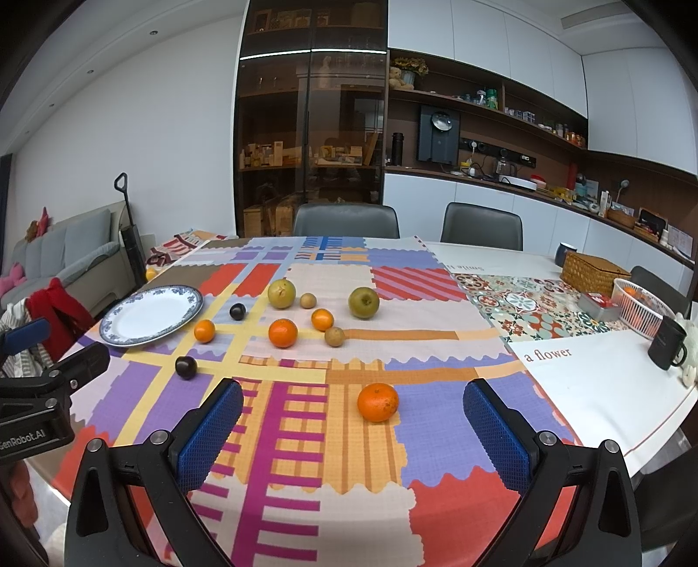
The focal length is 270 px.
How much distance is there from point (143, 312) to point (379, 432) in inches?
17.86

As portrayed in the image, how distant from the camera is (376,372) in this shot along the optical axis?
1.035ft

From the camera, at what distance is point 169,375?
275 millimetres

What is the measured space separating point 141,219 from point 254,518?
232.2cm

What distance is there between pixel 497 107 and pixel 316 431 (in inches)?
75.49

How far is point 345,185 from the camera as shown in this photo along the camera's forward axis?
142.6 centimetres

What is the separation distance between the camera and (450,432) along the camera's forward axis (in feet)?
0.764

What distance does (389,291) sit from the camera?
0.517 metres

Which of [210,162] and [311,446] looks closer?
[311,446]

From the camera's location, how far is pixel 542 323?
0.425 metres

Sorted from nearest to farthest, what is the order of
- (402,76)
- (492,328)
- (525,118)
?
(492,328)
(402,76)
(525,118)

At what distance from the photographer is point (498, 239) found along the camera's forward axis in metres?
0.985

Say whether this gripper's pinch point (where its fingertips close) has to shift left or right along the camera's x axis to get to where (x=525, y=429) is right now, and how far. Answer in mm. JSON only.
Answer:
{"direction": "right", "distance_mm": 54}

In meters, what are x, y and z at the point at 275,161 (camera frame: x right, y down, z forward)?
(-0.438, -0.786, 1.326)

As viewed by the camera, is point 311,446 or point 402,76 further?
point 402,76

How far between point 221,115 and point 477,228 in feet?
5.653

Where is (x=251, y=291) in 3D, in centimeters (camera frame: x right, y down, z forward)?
(-19.6, -1.8, 49.2)

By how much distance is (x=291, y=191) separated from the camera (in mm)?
1410

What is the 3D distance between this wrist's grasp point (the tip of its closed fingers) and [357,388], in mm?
173

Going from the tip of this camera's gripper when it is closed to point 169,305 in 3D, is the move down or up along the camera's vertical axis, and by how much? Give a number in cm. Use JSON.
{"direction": "up", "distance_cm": 2.8}

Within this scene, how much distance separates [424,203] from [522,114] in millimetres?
1194

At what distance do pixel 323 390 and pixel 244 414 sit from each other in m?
0.092

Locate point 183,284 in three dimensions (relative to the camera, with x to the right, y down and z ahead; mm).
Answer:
(-376, -37, 511)

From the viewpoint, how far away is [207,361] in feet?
1.014

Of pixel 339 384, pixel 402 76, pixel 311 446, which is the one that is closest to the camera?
pixel 311 446

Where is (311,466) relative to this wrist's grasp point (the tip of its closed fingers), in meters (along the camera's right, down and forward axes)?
(-0.037, 0.108, 0.071)

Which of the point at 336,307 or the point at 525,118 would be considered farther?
the point at 525,118
